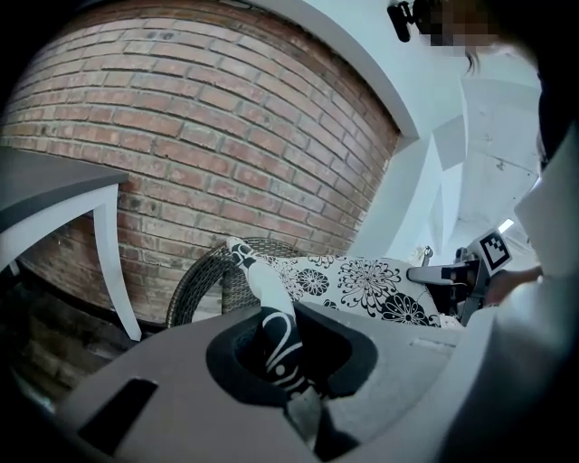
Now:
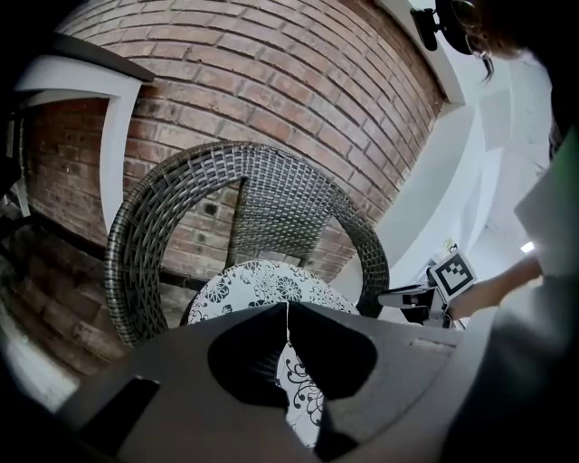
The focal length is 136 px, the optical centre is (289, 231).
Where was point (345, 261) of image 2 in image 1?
hidden
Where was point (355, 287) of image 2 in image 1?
hidden
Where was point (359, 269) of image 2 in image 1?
hidden
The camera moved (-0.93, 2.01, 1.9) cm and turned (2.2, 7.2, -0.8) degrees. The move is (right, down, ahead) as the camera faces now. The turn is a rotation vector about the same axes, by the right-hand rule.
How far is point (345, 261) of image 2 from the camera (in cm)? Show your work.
Match in image 1: hidden, so can't triangulate
Estimated depth ≈ 70.3 cm
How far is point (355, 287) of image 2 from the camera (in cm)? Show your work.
Match in image 1: hidden, so can't triangulate
Estimated depth ≈ 63.8 cm
